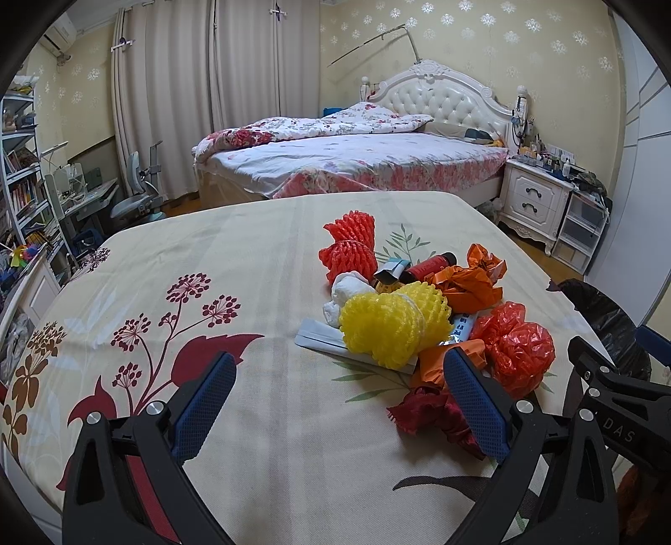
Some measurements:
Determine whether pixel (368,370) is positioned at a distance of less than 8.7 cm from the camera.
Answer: no
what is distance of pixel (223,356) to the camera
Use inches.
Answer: 3.8 in
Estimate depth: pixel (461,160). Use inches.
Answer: 41.5 in
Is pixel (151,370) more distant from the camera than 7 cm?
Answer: yes
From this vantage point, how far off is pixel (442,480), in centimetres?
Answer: 10.8 cm
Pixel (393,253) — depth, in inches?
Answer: 11.6 in
